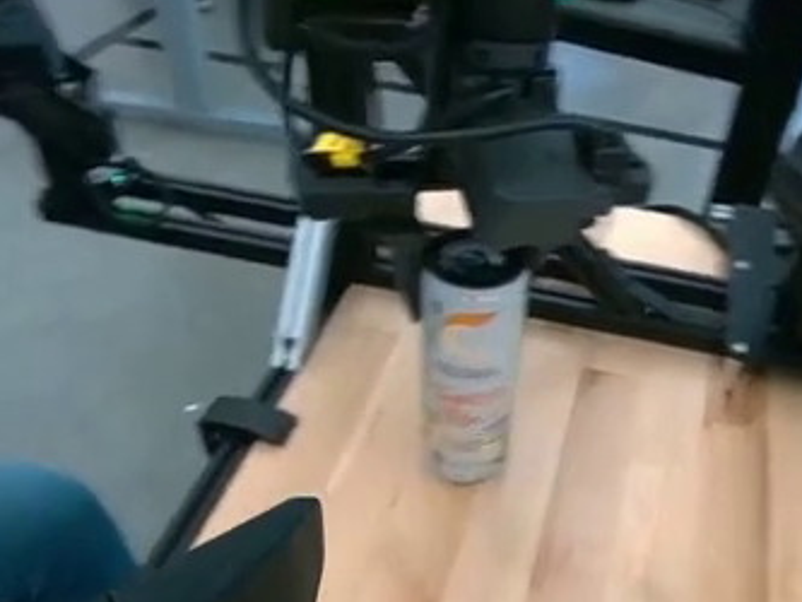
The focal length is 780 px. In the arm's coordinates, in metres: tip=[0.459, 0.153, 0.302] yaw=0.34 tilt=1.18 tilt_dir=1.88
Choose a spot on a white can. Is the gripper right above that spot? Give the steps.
White can: at (468, 374)
Spot straight below the gripper: below the image
Offset right in the image ≈ -0.021 m
Offset up in the image ≈ 0.260 m
Image right, in the arm's axes = (cos(yaw), sin(yaw)) = (cos(0.34), sin(0.34)) = (0.943, 0.333)
Image up, in the arm's axes = (-sin(yaw), cos(yaw)) = (-0.333, 0.943)
Move = offset right * image right + offset up * image up = -0.021 * (0.943, 0.333) + 0.260 * (-0.333, 0.943) = (-0.106, 0.238) m
Target = tip + move = (0.459, 0.153) + (-0.106, 0.238) = (0.353, 0.391) m
Distance to move = sqrt((-0.106)^2 + 0.238^2) = 0.261 m
Lined up (within 0.02 m)? 0.261 >= 0.02, so no
